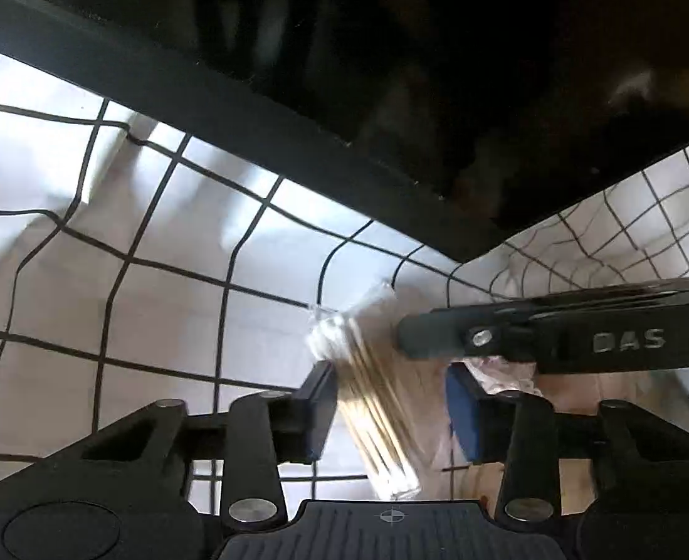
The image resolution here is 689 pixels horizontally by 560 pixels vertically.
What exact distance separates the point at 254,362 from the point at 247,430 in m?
0.096

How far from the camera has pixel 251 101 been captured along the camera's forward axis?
83mm

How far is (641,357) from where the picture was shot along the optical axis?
0.120 meters

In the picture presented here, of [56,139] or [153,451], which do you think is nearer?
[153,451]

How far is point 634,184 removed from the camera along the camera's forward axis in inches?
11.73

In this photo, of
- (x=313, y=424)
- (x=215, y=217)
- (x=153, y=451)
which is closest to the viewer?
(x=153, y=451)

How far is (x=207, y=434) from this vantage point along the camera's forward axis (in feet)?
0.288

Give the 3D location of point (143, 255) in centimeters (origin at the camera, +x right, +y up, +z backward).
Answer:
(-6.6, 0.7, -14.3)

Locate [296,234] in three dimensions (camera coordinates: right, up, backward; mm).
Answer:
(-19, 18, -189)

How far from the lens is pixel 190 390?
0.158 meters

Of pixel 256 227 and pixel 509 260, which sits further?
pixel 509 260

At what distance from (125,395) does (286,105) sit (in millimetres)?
109

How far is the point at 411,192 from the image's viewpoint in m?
0.109

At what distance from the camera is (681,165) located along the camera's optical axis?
27.8 cm

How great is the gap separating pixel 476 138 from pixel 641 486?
2.98 inches

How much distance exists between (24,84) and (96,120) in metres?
0.030

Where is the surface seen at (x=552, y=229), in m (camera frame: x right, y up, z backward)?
(0.135, 0.033, -0.282)

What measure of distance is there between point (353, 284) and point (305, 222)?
4.4cm

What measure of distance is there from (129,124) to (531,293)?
308 millimetres

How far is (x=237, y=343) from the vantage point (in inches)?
6.93

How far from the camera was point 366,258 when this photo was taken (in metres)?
0.218

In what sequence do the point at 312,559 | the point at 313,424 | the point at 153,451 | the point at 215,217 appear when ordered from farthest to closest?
the point at 215,217
the point at 313,424
the point at 153,451
the point at 312,559
